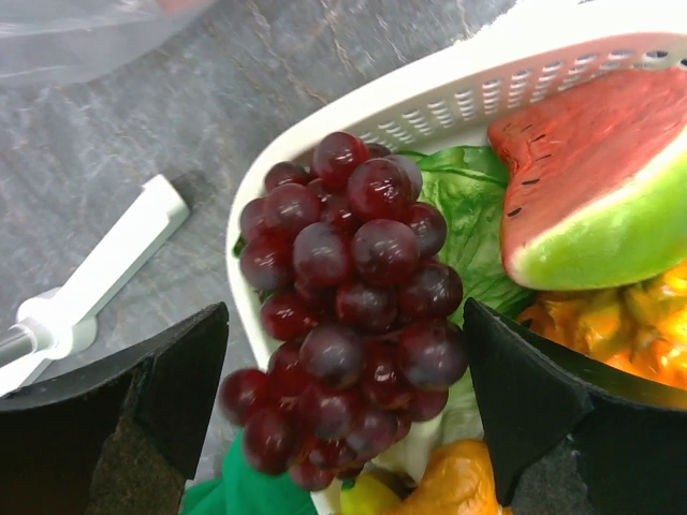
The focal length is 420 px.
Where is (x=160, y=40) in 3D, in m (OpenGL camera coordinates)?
(-0.128, 0.148, -0.281)

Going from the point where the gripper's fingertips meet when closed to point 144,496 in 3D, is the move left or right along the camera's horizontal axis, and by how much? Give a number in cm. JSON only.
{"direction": "left", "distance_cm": 4.2}

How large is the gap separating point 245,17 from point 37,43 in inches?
6.85

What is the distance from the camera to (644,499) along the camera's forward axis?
0.062 metres

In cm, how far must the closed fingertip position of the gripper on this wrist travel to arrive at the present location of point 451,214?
5.8

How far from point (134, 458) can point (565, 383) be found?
0.282ft

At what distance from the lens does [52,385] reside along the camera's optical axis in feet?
0.257

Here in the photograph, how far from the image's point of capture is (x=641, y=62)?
15.4 cm

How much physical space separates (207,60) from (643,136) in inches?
10.16

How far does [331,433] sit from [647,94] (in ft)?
0.479

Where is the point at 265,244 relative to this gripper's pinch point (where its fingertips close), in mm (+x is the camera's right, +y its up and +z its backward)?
(-28, 24, -1)

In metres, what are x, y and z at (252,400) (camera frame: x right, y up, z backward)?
(-0.031, -0.046, -0.136)

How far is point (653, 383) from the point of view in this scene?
0.264ft

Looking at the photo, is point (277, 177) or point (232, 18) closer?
point (277, 177)

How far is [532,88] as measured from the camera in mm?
176

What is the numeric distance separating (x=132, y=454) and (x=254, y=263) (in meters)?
0.078

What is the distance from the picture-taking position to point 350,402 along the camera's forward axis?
0.436 ft

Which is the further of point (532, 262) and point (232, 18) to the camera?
point (232, 18)

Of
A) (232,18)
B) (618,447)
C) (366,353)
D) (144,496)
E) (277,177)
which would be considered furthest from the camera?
(232,18)

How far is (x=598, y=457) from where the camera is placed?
69 millimetres

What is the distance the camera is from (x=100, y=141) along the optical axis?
1.038 ft

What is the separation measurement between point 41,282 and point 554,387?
43.1cm

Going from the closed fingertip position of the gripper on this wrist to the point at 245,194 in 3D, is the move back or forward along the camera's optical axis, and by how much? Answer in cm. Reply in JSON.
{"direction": "forward", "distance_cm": 4.5}

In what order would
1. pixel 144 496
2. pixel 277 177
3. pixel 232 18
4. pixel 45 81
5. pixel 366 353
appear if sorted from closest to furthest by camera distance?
1. pixel 144 496
2. pixel 366 353
3. pixel 277 177
4. pixel 232 18
5. pixel 45 81

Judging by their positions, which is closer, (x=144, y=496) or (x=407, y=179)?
(x=144, y=496)

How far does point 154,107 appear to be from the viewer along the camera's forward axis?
0.296 metres

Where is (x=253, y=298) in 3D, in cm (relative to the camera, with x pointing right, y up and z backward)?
(-4.8, -2.0, -21.1)
